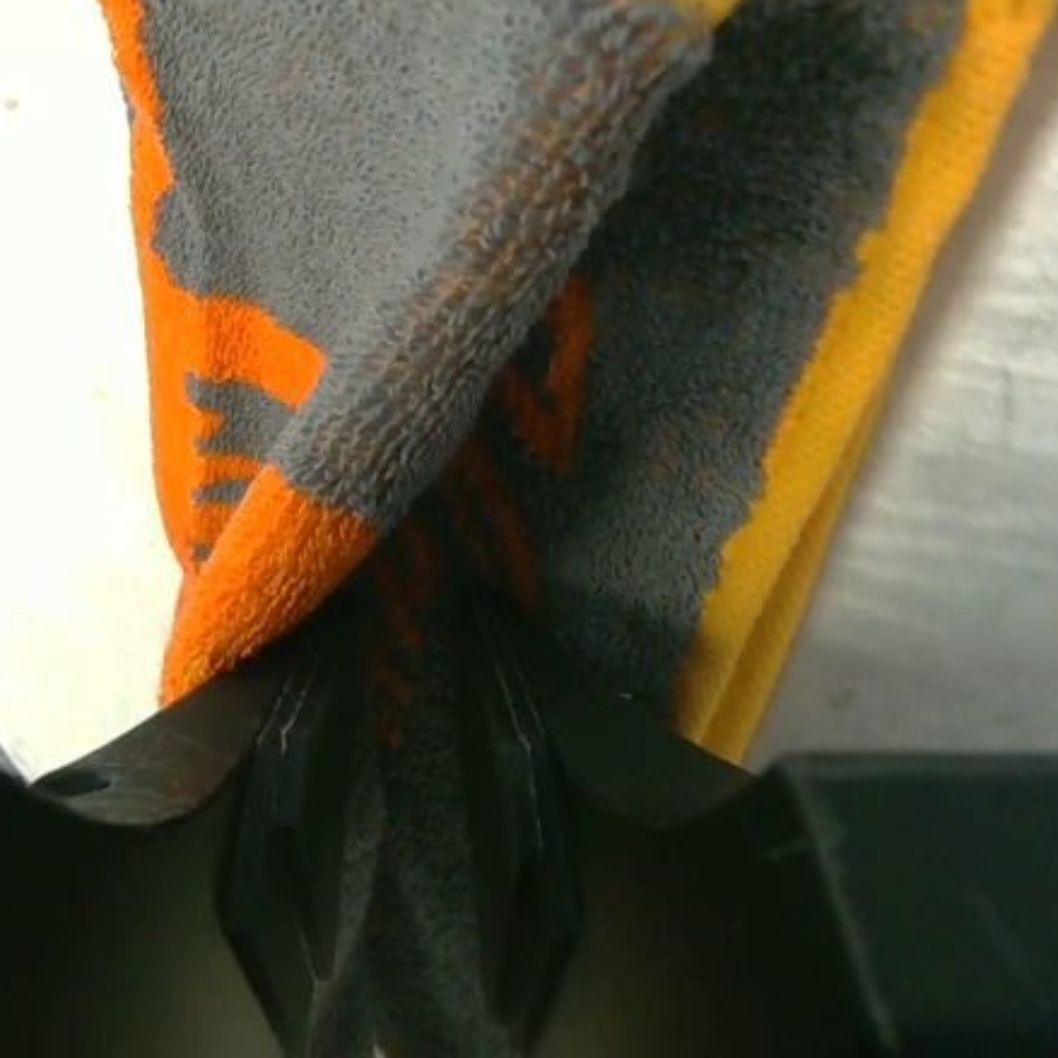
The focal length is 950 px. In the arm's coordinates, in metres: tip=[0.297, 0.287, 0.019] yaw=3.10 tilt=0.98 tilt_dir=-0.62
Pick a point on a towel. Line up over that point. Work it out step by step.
Towel: pixel (545, 213)
Where the gripper would land: (460, 568)
Error right in the image ≈ 0.041 m
Error up in the image ≈ 0.064 m
Image right, in the arm's axes = (cos(yaw), sin(yaw)) = (cos(3.10), sin(3.10)) = (-0.999, 0.042)
Image up, in the arm's axes = (-sin(yaw), cos(yaw)) = (-0.042, -0.999)
Move = error right × image right + error up × image up = 0.041 × (-0.999, 0.042) + 0.064 × (-0.042, -0.999) = (-0.044, -0.062) m
Target = tip + move = (0.297, 0.287) + (-0.044, -0.062) = (0.253, 0.225) m
Length of the move = √((-0.044)² + (-0.062)²) = 0.076 m
Lined up to begin with (within 0.02 m)? 0.076 ≥ 0.02, so no
